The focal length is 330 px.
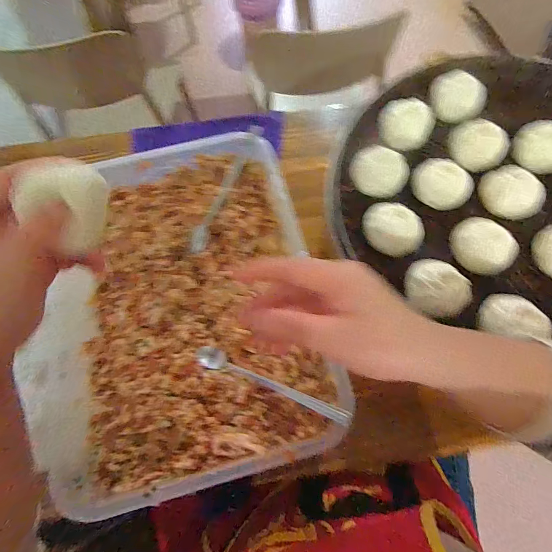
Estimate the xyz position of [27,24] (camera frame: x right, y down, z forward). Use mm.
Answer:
(-904, -915, 1247)

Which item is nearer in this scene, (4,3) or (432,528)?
(432,528)

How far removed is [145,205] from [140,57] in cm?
190.2

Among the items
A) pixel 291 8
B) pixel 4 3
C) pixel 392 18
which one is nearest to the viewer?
pixel 392 18

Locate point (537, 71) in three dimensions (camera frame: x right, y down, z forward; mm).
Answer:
(436, -340, 517)

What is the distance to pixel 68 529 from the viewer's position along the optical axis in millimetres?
371

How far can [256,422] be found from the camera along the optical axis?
327mm

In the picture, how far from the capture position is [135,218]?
0.438 m

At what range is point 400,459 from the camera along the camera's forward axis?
1.301ft

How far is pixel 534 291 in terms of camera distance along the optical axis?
1.257 ft

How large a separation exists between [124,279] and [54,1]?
1.583 m

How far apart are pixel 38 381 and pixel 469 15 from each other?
9.409 ft

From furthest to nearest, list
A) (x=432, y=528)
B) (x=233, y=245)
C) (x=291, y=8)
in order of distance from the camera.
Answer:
(x=291, y=8) > (x=233, y=245) > (x=432, y=528)

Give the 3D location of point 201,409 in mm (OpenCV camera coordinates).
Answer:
(-76, 137, 339)

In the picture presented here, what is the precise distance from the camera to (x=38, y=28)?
1.295 meters

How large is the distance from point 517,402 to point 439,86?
1.481 ft

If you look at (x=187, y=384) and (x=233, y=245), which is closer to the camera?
(x=187, y=384)

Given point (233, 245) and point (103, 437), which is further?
point (233, 245)

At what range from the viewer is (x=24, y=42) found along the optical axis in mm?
1230

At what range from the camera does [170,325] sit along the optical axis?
40.0cm

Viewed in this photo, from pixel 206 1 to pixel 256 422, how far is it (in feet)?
7.695

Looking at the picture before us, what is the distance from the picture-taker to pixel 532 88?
20.93 inches

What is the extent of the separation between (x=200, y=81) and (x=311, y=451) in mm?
2362
